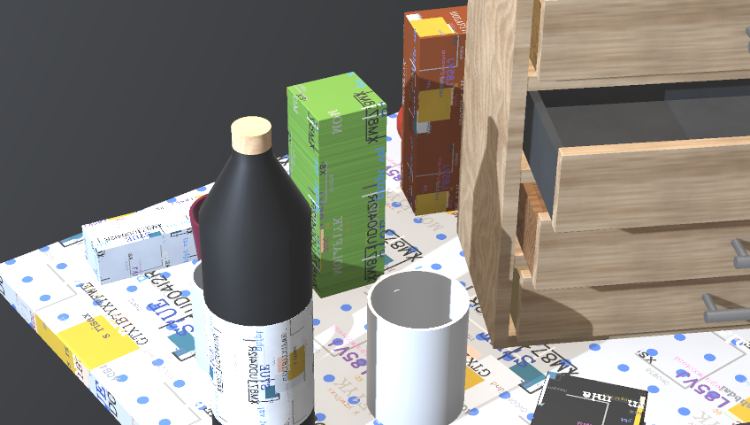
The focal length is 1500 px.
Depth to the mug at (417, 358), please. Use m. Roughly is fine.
1.3 m
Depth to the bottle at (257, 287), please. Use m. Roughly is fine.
1.2 m
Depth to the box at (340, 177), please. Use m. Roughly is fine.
1.4 m
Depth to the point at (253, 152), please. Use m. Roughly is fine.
1.1 m
